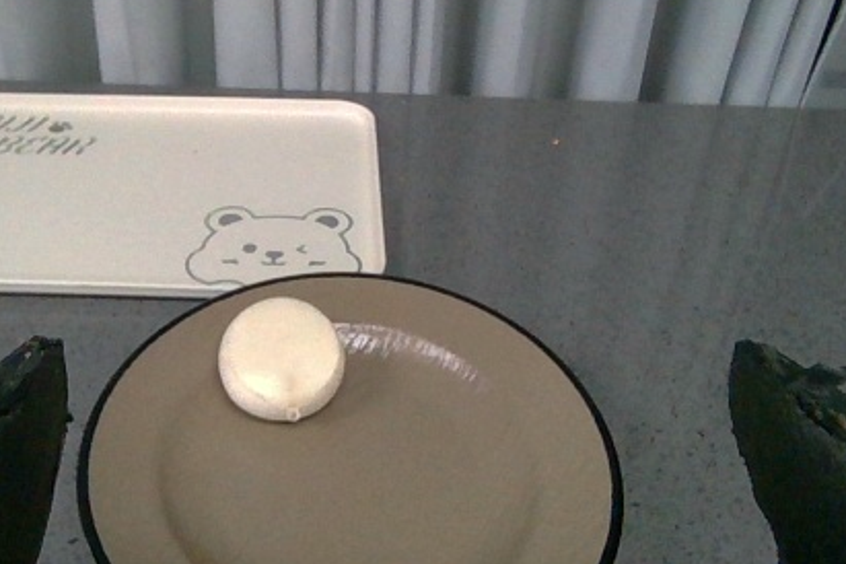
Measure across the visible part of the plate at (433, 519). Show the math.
Actual size ≈ 22.1 cm
Edge pixels: (79, 470), (618, 470)
Size in the image = 618 - 79 = 539 px
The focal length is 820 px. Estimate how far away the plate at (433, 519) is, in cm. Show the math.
Distance from the camera = focal length × actual size / size in the image = 820 × 22.1 / 539 = 33.6 cm
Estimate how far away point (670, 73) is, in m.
0.749
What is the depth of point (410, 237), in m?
0.556
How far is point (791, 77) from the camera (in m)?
0.728
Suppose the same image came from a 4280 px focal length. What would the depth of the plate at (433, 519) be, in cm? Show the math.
Distance from the camera = focal length × actual size / size in the image = 4280 × 22.1 / 539 = 175.5 cm
